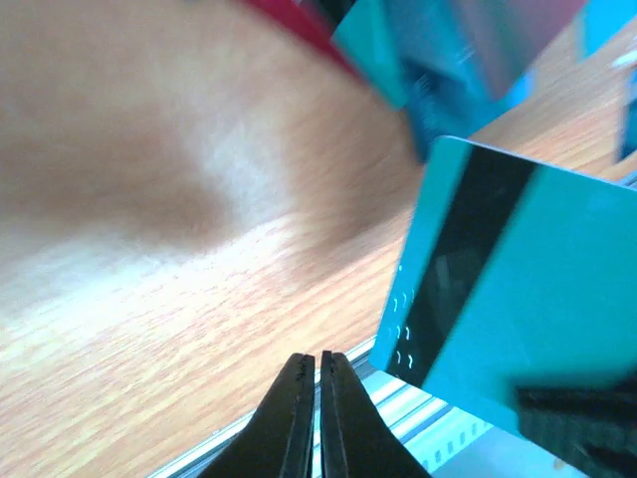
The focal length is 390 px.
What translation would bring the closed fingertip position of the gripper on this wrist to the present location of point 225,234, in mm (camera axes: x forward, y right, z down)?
(26, -29, -34)

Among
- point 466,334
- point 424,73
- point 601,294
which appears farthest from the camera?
point 424,73

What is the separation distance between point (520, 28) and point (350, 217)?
86 mm

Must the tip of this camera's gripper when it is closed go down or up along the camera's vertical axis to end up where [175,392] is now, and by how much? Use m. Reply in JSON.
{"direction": "down", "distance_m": 0.024}

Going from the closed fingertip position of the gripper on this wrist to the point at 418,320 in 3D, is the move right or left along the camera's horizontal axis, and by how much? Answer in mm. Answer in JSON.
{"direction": "right", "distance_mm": 27}

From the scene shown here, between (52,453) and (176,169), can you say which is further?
(52,453)

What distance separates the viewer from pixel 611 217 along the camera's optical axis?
2.62 inches

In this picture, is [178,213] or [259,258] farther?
[259,258]

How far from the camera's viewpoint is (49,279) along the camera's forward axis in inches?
4.06

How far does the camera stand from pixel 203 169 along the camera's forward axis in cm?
10.8

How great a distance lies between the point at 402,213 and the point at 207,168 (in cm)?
7.9

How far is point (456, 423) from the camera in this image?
0.262 metres

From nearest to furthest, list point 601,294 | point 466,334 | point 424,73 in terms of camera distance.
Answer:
point 601,294 → point 466,334 → point 424,73

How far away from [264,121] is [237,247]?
0.132ft

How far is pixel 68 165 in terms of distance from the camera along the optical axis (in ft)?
0.304

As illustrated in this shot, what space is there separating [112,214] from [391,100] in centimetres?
8.9

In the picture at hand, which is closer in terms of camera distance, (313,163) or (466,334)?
(466,334)

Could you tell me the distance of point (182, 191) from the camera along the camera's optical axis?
0.109 m

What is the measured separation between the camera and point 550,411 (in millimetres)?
93

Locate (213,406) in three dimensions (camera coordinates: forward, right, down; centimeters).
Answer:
(15.5, -4.1, 6.8)

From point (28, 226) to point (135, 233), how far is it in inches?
0.96

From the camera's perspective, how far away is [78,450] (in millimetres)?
134

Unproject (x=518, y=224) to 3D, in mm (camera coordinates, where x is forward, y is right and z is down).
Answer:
(76, 40, -2)

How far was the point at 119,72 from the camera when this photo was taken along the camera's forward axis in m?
0.089

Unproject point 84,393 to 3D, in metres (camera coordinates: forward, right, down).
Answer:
(0.124, -0.075, 0.051)

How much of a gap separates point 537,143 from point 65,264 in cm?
18.5

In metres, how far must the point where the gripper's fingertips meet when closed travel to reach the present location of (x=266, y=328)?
0.056
